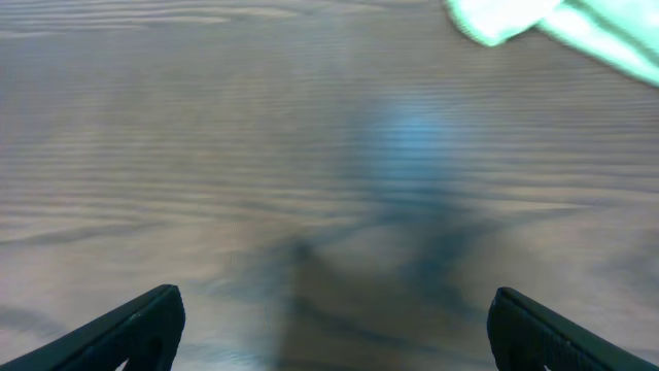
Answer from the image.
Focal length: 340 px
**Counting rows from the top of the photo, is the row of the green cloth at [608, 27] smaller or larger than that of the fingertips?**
smaller

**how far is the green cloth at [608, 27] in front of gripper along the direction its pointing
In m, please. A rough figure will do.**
0.19m

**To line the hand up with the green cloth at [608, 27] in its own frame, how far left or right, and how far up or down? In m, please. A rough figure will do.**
0.19m to the right, then 0.07m up

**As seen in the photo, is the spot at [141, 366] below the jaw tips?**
yes

